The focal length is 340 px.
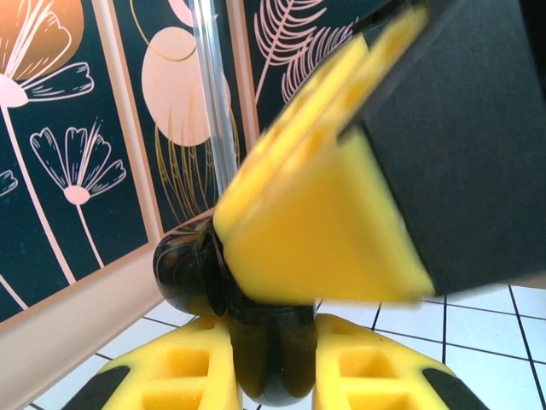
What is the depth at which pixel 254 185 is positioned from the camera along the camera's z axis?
0.269 feet

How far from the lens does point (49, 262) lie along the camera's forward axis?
1.660ft

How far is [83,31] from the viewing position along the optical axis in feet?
1.762

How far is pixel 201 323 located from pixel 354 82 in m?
0.062

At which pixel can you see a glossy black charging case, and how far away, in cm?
(275, 337), 6.9 cm

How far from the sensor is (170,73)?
27.91 inches

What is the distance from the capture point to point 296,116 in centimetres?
8.7

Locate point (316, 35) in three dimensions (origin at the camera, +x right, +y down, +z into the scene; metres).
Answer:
(0.092, -0.347, 0.681)

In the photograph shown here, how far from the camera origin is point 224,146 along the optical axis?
84.7 cm

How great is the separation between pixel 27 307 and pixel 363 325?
0.504 metres

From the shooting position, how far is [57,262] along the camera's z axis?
0.516 m

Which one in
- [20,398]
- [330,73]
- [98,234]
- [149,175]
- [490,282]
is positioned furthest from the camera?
[149,175]

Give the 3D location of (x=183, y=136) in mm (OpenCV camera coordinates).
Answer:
(-196, -158, 754)

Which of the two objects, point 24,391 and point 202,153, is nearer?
point 24,391

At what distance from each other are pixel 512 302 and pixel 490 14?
0.643m

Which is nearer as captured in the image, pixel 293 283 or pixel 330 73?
pixel 293 283

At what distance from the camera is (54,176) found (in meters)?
0.507
